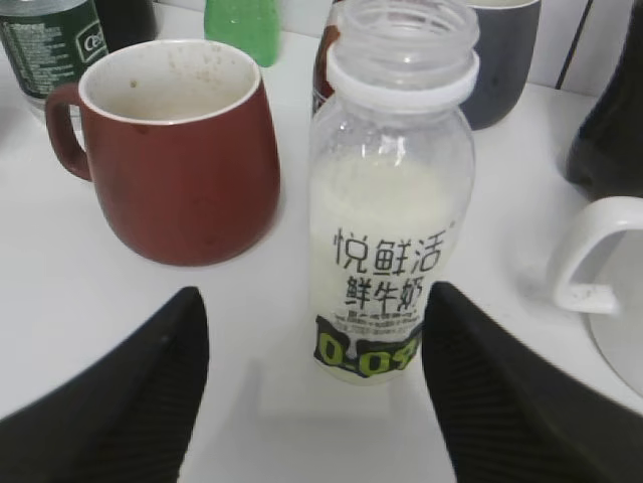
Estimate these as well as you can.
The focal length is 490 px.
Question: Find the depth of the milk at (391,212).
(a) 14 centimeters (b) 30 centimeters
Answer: a

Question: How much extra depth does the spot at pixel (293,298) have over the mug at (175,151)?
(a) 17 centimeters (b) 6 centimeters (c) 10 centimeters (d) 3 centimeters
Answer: d

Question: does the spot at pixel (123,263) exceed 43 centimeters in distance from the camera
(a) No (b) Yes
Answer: a

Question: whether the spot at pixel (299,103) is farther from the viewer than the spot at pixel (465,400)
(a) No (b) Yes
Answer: b

